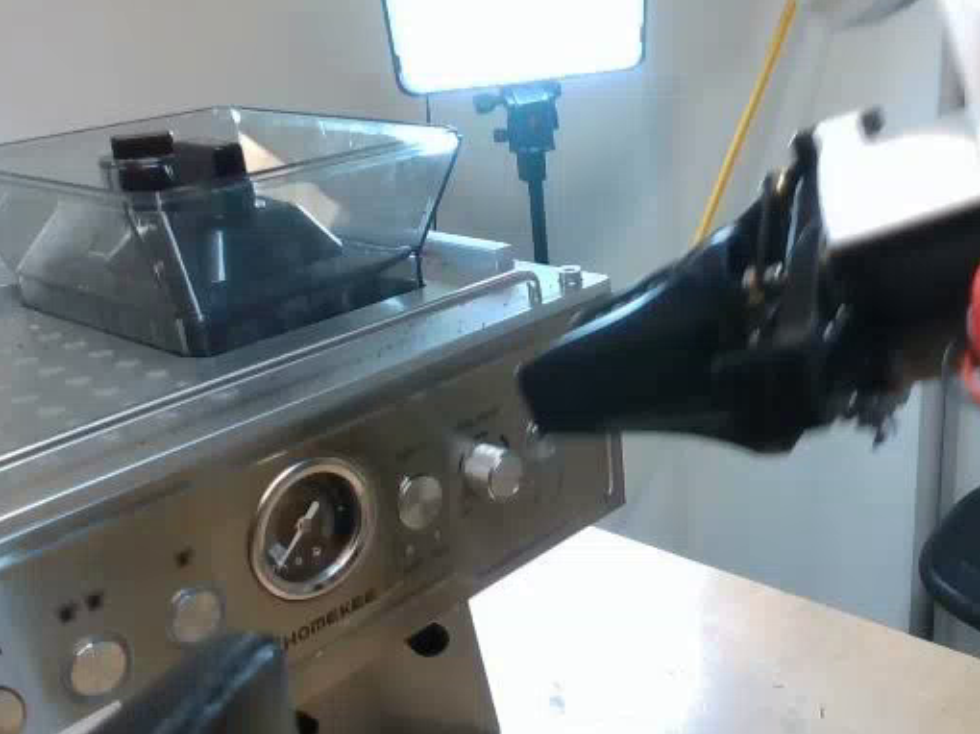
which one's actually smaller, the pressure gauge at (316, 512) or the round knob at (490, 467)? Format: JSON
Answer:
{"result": "round knob"}
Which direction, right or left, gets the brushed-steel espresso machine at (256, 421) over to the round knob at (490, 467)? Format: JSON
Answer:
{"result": "right"}
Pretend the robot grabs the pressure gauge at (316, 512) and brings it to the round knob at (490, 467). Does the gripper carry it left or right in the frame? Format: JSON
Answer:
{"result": "right"}
